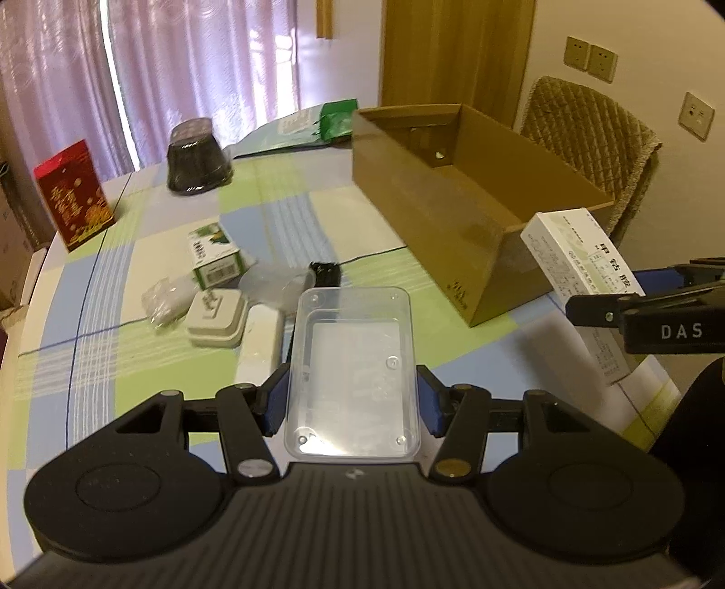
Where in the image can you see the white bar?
[259, 345]
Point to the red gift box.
[75, 195]
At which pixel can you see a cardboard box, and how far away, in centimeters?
[452, 199], 30.4 cm
